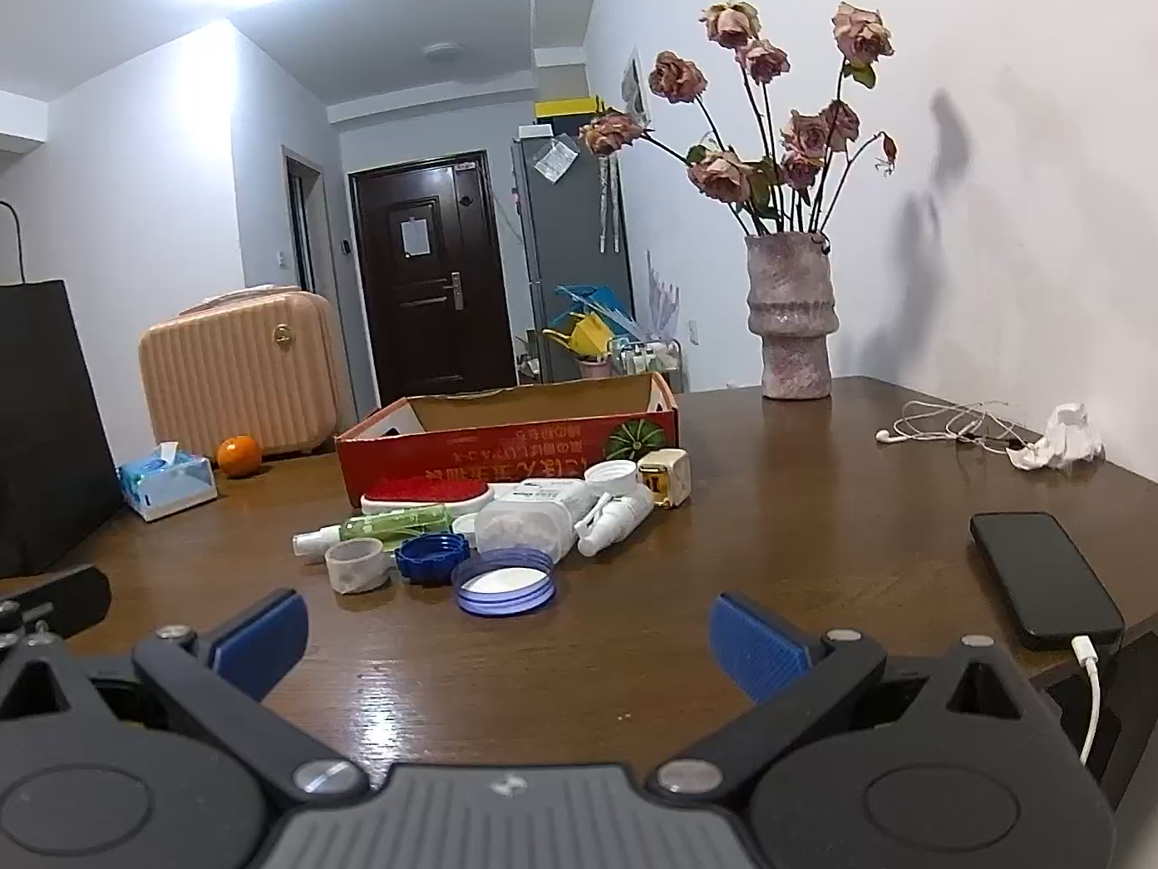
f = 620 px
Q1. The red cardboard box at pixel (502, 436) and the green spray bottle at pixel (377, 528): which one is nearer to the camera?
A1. green spray bottle

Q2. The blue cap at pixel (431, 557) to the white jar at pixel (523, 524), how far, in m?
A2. 0.07

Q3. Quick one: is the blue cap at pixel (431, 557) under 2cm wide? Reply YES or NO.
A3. NO

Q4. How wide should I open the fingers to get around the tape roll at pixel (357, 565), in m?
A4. 0.05

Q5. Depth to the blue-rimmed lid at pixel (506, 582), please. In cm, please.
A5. 40

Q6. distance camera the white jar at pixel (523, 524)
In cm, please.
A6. 43

